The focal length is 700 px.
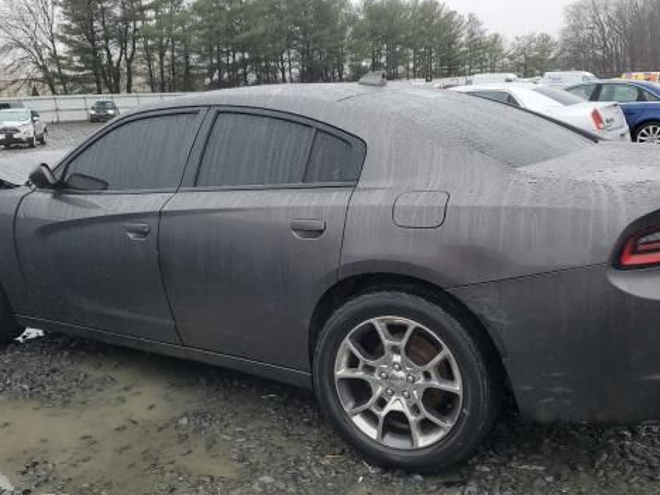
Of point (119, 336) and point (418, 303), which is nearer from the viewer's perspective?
point (418, 303)

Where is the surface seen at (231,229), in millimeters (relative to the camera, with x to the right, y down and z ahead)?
(-450, -83, 3204)

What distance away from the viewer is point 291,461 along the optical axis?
3049mm

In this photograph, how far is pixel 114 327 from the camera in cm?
383

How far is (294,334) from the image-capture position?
3.12 m

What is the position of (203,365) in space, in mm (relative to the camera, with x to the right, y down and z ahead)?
(-753, 707, 4133)

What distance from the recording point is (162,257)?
3.46m

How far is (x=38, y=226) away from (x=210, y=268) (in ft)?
4.43

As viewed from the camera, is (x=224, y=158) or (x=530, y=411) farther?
(x=224, y=158)

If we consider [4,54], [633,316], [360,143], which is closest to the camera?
[633,316]

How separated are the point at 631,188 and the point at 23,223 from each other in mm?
3307

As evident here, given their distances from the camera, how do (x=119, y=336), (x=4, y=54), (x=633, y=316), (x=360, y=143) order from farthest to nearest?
(x=4, y=54)
(x=119, y=336)
(x=360, y=143)
(x=633, y=316)

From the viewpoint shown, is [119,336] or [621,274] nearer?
[621,274]

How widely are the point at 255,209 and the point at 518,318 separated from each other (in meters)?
1.27

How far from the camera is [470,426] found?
2674 millimetres

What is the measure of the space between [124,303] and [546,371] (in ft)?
7.35

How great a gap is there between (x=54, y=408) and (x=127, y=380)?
0.44m

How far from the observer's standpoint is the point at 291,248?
9.88 feet

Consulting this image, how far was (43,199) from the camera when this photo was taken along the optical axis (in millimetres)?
4066

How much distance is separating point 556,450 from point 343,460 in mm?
935

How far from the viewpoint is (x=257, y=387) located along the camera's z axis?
384cm

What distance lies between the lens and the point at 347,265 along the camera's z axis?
2841 mm

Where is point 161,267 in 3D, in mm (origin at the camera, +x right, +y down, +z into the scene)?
(-841, 99, 3477)
